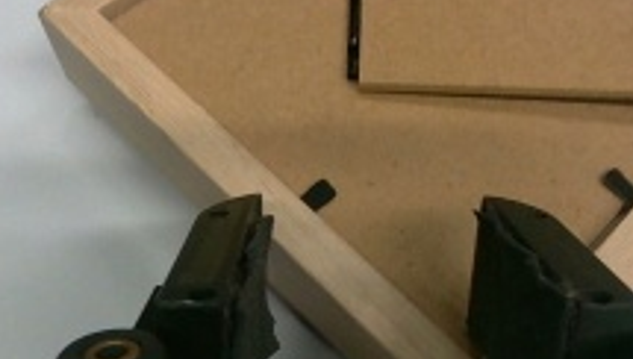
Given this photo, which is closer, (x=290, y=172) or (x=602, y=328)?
(x=602, y=328)

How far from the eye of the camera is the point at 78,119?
0.495ft

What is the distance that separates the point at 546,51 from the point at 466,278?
51 mm

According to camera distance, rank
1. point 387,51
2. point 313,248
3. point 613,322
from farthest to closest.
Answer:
1. point 387,51
2. point 313,248
3. point 613,322

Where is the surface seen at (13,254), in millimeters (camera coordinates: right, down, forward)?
(-65, 16, 133)

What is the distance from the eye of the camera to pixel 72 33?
0.422 ft

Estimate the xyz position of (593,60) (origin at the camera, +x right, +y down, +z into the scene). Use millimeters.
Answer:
(55, -23, 129)

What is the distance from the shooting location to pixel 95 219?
139 mm

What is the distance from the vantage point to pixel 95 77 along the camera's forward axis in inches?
5.16

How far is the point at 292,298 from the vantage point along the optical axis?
0.12 metres

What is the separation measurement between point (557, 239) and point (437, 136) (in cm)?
4.7

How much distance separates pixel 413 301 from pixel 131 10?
0.08 metres

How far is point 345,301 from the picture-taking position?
4.13 inches

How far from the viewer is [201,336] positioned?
2.78 inches

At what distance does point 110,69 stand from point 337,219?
0.175ft

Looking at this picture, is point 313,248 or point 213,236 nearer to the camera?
point 213,236

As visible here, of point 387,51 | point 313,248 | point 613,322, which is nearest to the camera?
point 613,322

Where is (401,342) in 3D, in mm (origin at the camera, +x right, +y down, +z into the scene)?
(14, 27, 102)

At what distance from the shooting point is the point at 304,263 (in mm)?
108

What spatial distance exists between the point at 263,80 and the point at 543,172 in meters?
0.06

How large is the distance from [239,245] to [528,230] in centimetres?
3.8

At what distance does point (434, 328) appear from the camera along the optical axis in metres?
0.10

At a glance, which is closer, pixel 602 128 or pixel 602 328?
pixel 602 328
